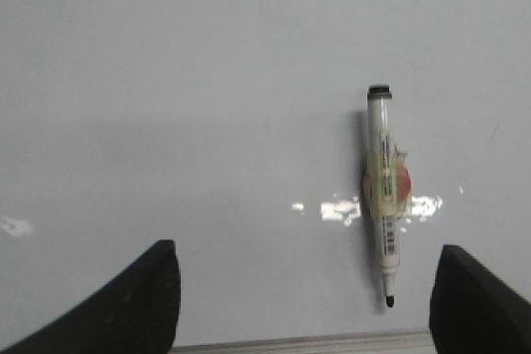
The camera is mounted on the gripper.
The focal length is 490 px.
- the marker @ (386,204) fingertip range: 7.3 inches
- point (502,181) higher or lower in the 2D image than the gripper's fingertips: higher
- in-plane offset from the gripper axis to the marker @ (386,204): right 1.9 inches and down 2.7 inches
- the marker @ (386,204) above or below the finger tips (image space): above
